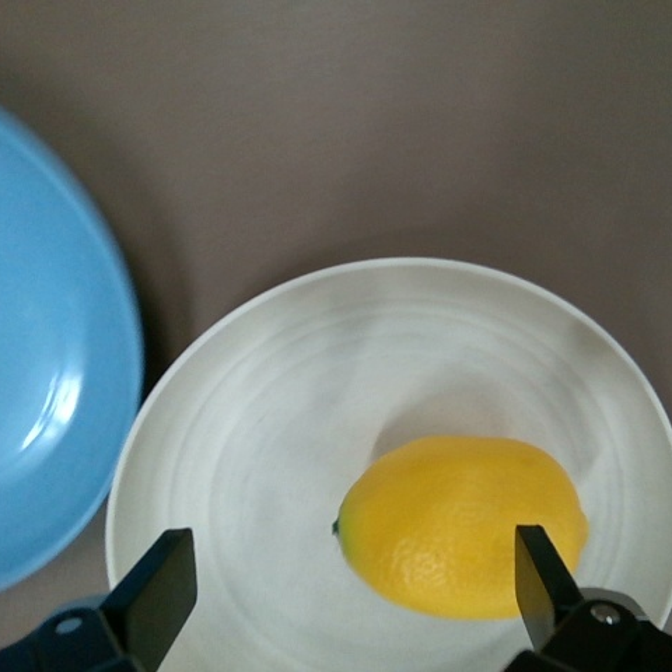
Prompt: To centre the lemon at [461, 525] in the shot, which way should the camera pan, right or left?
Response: right

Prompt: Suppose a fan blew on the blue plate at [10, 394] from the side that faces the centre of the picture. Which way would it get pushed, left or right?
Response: left

